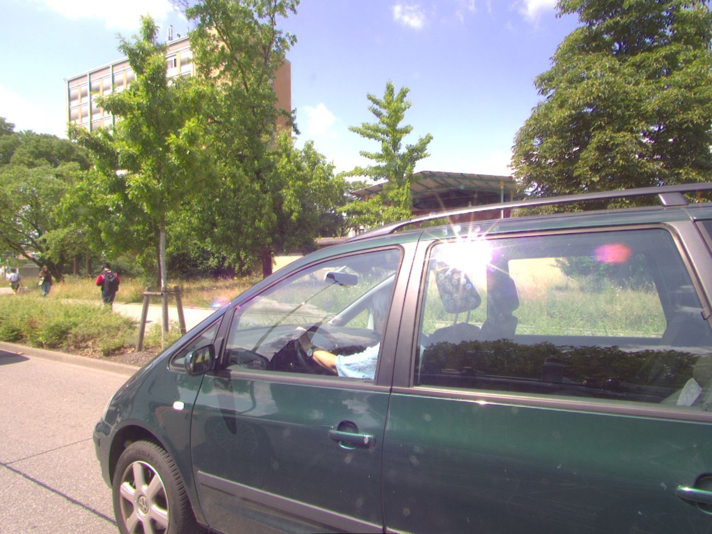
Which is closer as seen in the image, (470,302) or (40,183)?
(470,302)

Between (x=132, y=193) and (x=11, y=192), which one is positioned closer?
(x=132, y=193)

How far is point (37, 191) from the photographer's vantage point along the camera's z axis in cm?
2997

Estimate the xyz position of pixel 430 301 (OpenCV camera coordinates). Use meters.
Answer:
(0.28, 0.13, 1.65)

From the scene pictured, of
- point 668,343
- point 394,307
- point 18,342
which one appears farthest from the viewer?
point 18,342

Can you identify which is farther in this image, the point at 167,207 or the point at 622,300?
the point at 167,207

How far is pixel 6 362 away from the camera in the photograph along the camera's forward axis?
7.78 metres

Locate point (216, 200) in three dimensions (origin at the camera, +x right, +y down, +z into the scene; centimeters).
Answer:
(-681, -311, 2133)

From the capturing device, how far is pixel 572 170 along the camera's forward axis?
13525 mm

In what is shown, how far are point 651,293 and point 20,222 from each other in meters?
33.6

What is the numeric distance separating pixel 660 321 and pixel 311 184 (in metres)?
16.1

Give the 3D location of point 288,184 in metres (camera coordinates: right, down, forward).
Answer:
(-3.00, -3.53, 19.49)

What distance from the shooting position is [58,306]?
9.99 meters

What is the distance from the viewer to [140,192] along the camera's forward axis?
6.81 meters

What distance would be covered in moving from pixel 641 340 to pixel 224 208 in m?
18.5

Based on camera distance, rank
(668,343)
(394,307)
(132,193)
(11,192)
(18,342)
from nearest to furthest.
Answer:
1. (394,307)
2. (668,343)
3. (132,193)
4. (18,342)
5. (11,192)

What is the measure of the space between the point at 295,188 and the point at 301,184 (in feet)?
0.90

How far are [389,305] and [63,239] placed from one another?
97.1 ft

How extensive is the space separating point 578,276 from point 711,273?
13.0 inches

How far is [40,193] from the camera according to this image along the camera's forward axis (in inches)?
1069

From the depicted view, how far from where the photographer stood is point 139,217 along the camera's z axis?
7872 mm

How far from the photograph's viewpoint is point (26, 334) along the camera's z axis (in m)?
9.63

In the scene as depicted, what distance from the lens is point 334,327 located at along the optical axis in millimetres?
3431
